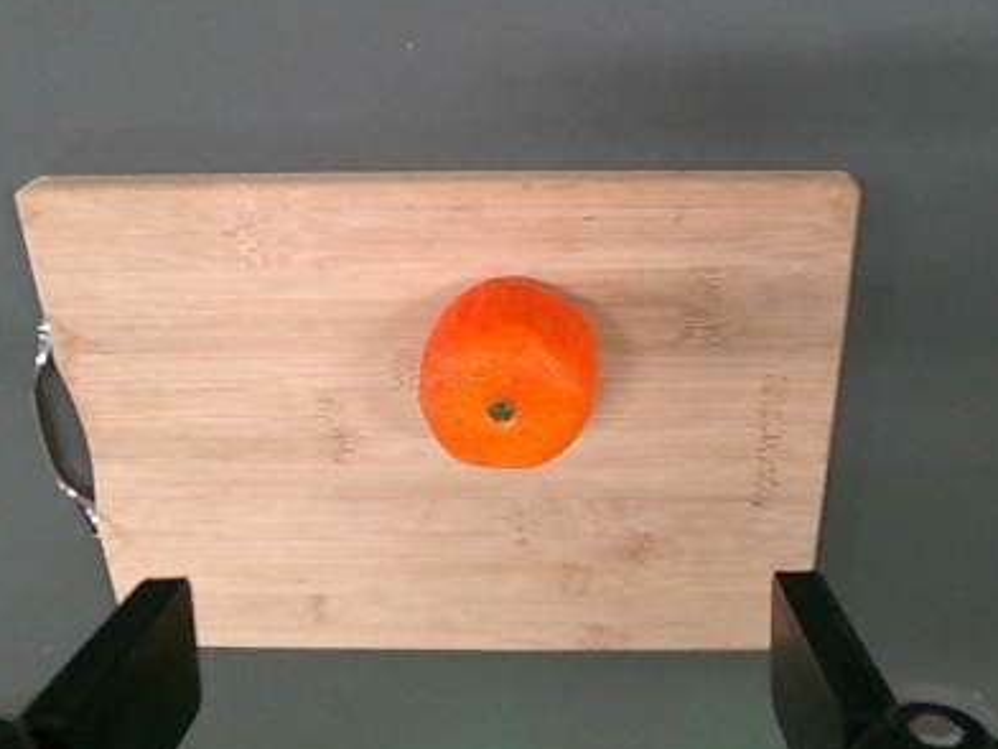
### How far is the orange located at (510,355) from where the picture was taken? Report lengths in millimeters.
Depth: 355 mm.

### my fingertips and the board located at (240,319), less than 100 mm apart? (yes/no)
no

